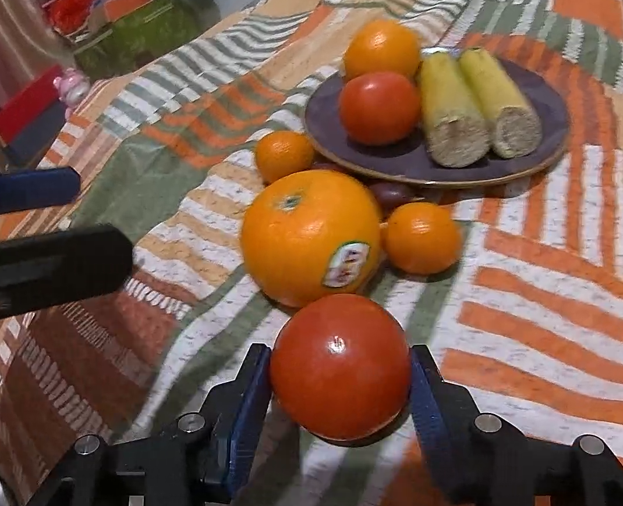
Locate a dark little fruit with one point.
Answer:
(388, 194)

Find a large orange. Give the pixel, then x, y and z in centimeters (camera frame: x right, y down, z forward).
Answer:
[310, 238], at (0.0, -0.5, 13.1)

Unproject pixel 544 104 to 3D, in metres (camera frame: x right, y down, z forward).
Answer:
(0.159, -0.106, 0.197)

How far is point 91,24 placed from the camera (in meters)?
1.034

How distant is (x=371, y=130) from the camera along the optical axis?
0.662 ft

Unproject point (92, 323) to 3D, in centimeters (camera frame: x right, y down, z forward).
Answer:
(-12.0, 3.6, 16.7)

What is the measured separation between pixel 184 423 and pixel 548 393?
0.118 m

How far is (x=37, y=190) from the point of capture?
0.125 m

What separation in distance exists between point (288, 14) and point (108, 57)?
1190 millimetres

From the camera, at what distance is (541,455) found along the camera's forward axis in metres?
0.057

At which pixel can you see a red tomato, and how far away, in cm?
(341, 366), 9.3 cm

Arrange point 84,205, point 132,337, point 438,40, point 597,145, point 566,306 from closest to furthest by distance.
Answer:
1. point 566,306
2. point 132,337
3. point 597,145
4. point 84,205
5. point 438,40

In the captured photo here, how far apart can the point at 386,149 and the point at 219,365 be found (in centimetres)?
16.0

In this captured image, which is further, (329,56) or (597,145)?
(329,56)

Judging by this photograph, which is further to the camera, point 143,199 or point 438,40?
point 438,40

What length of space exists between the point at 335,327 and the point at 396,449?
51mm

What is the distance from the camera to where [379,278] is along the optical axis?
156 millimetres

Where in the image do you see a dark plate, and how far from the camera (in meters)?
[545, 116], 0.191 meters

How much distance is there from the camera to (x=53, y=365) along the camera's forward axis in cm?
14.7

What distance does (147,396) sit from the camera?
0.423 feet

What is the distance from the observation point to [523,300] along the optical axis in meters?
0.132
